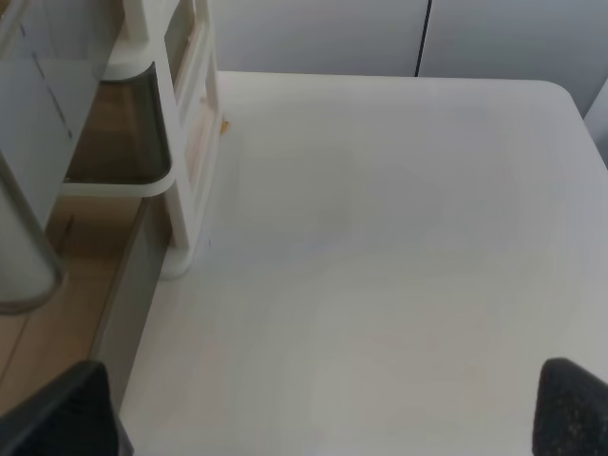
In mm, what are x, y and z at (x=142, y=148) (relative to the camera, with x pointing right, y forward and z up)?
(-96, 347, 50)

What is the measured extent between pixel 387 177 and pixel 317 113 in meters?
0.11

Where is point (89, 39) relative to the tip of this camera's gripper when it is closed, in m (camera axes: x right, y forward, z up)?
(-0.105, 0.153, 0.121)

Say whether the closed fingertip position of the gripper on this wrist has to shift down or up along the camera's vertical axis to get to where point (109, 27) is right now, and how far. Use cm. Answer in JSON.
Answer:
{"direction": "up", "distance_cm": 13.5}

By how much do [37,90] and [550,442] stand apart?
0.699ft

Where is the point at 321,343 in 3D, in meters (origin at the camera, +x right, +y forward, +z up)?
(0.013, 0.384, -0.075)

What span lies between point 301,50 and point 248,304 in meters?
0.34

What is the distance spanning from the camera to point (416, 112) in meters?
0.56

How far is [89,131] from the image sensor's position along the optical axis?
341 millimetres

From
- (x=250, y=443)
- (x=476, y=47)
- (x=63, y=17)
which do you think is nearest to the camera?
(x=63, y=17)

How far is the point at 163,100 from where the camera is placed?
0.33m

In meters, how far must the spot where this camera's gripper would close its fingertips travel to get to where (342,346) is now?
0.27

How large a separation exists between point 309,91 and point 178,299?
0.27 m

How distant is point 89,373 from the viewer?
110 mm

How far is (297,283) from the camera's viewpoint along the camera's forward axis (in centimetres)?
41.8

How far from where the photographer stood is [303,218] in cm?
46.2

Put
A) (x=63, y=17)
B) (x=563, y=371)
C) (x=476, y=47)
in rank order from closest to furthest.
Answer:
(x=563, y=371) → (x=63, y=17) → (x=476, y=47)

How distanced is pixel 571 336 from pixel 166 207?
291 mm

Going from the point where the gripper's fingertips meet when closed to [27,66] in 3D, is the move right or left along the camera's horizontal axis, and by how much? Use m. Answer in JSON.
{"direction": "left", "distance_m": 0.108}

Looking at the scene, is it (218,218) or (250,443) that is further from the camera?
(218,218)

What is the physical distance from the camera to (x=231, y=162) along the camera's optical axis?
0.51 meters

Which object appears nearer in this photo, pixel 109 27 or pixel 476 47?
pixel 109 27

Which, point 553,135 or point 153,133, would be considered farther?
point 553,135

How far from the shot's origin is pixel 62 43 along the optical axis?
24.5cm

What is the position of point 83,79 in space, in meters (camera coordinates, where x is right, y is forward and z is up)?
(-0.102, 0.269, 0.071)

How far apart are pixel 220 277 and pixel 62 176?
183mm

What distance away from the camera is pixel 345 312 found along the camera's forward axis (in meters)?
0.40
